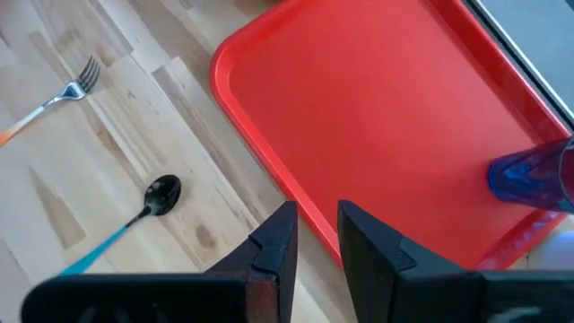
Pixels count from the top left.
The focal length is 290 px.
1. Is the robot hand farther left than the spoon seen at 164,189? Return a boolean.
false
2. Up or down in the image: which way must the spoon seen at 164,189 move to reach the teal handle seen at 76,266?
down
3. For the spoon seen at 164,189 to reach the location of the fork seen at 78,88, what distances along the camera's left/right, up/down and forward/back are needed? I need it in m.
left 0.130; up 0.132; forward 0.030
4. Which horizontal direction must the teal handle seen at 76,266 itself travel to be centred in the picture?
right
